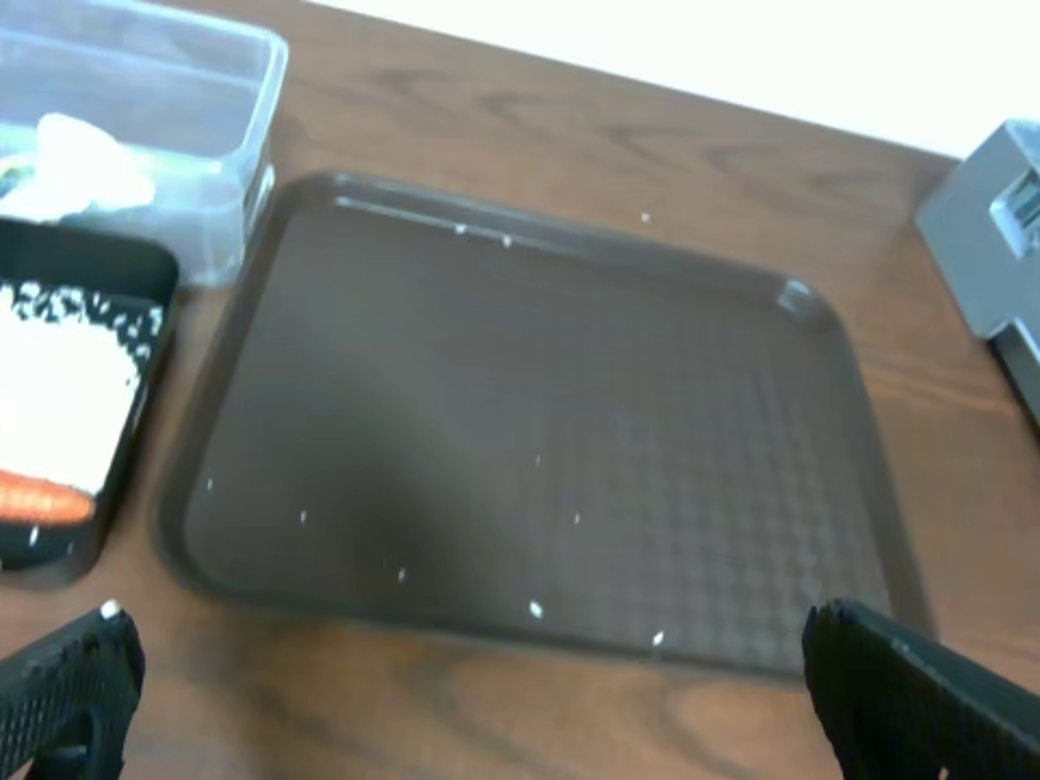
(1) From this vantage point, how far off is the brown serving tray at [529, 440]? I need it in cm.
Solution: 40.2
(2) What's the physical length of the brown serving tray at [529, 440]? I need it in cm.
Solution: 41.6
